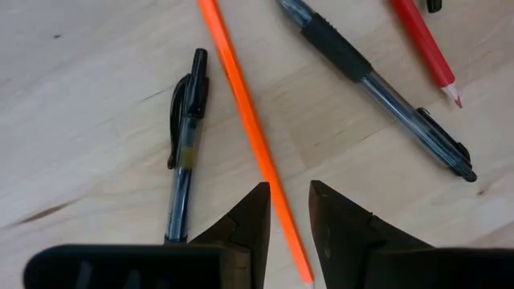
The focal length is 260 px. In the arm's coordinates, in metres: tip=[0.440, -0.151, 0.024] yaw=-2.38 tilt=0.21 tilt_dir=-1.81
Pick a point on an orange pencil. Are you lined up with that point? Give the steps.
Orange pencil: pixel (258, 136)
Going straight down, the gripper lands at: (271, 174)
Error right in the picture ≈ -0.007 m
Error up in the picture ≈ 0.020 m
Picture right, in the arm's axes = (cos(yaw), sin(yaw)) = (cos(-2.38), sin(-2.38)) = (-0.724, -0.690)
Picture up, in the arm's axes = (-sin(yaw), cos(yaw)) = (0.690, -0.724)
Move = error right × picture right + error up × picture up = -0.007 × (-0.724, -0.690) + 0.020 × (0.690, -0.724) = (0.019, -0.010) m
Goal = tip + move = (0.440, -0.151) + (0.019, -0.010) = (0.459, -0.161) m
Distance to move = √(0.019² + (-0.010)²) = 0.021 m
Lined up (within 0.02 m)? 0.021 ≥ 0.02, so no
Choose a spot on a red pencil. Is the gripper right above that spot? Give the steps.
Red pencil: pixel (418, 29)
Going straight down, the gripper lands at: (271, 174)
Error right in the picture ≈ 0.069 m
Error up in the picture ≈ 0.070 m
Picture right, in the arm's axes = (cos(yaw), sin(yaw)) = (cos(-2.38), sin(-2.38)) = (-0.724, -0.690)
Picture up, in the arm's axes = (-sin(yaw), cos(yaw)) = (0.690, -0.724)
Move = error right × picture right + error up × picture up = 0.069 × (-0.724, -0.690) + 0.070 × (0.690, -0.724) = (-0.002, -0.098) m
Goal = tip + move = (0.440, -0.151) + (-0.002, -0.098) = (0.438, -0.249) m
Distance to move = √((-0.002)² + (-0.098)²) = 0.098 m
Lined up (within 0.02 m)? 0.098 ≥ 0.02, so no
